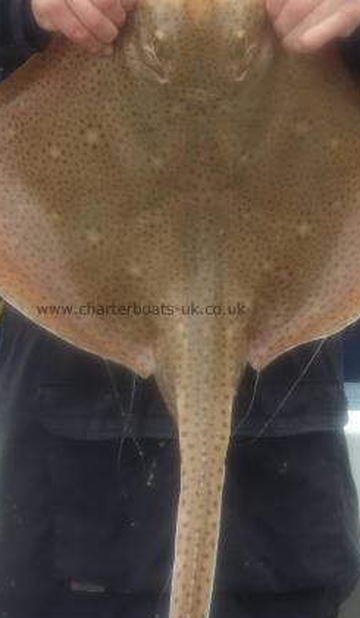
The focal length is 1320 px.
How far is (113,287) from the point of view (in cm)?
212

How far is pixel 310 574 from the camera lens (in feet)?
8.30

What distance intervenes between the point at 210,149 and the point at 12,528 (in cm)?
95

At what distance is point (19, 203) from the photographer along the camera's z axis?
211 centimetres

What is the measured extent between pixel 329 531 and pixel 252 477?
19cm

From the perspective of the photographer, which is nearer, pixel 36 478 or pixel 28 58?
pixel 28 58

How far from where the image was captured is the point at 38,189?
2.10 meters

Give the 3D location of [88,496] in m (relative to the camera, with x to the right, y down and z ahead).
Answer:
(-0.17, 0.36, 2.50)

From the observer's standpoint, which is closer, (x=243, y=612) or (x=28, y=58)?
(x=28, y=58)

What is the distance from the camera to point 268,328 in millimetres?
2151

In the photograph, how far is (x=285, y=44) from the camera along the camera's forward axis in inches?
77.3

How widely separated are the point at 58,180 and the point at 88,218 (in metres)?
0.08

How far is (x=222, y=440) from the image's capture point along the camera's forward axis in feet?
6.88

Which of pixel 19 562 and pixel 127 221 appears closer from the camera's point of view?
pixel 127 221

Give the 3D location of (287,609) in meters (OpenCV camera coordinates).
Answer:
(0.21, 0.59, 2.58)

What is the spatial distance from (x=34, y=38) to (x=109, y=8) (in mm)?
193

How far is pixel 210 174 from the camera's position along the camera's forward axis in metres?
2.03

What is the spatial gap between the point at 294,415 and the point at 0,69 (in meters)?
0.83

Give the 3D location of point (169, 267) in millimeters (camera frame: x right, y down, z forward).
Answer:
(-16, -66, 2090)

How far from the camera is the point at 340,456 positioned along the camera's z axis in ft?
8.45

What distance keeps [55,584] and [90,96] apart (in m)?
1.02
